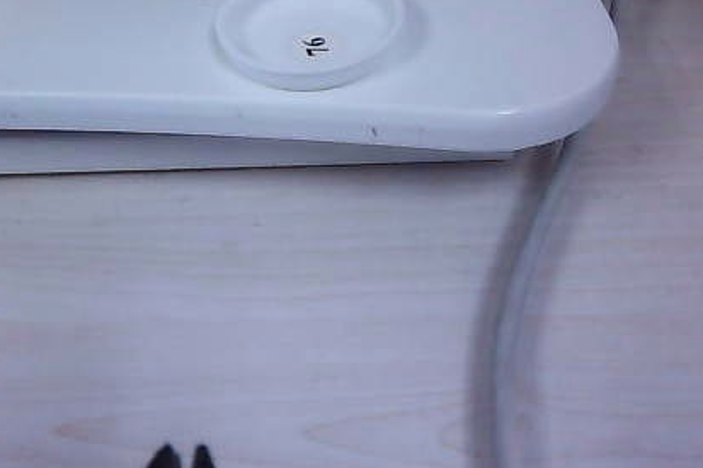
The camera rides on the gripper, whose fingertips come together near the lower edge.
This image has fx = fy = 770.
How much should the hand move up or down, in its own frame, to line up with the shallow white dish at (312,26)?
28 millimeters down
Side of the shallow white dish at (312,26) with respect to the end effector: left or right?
right
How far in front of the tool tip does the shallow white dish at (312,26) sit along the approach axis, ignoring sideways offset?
210 millimeters
